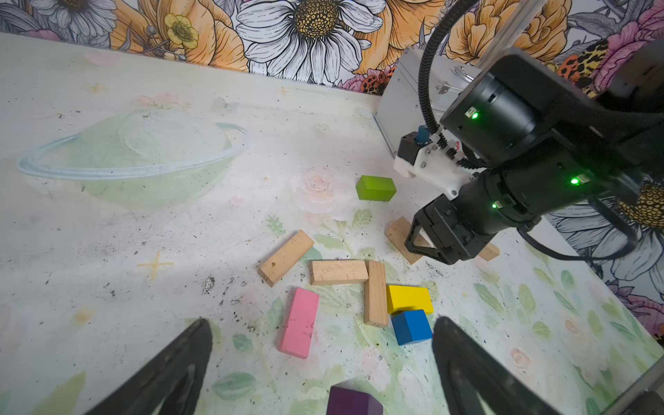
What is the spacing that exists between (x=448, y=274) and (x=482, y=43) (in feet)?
2.275

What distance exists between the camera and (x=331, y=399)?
227 millimetres

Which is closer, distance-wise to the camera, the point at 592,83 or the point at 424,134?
the point at 424,134

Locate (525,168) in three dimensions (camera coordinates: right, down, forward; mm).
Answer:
(168, -24, 194)

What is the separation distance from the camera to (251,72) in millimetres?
582

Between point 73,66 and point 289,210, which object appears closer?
point 289,210

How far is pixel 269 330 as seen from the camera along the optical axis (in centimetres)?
24.8

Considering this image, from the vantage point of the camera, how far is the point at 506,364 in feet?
1.006

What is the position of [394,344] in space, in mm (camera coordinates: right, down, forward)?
(85, 162, 278)

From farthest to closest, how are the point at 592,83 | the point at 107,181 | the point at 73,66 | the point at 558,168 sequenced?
the point at 592,83, the point at 73,66, the point at 107,181, the point at 558,168

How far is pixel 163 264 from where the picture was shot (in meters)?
0.255

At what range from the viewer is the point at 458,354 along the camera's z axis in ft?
0.265

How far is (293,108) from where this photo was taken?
0.512 m

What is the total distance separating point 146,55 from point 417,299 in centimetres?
68.0

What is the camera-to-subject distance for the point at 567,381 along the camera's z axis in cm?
32.0

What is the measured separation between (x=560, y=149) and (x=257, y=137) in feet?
1.288
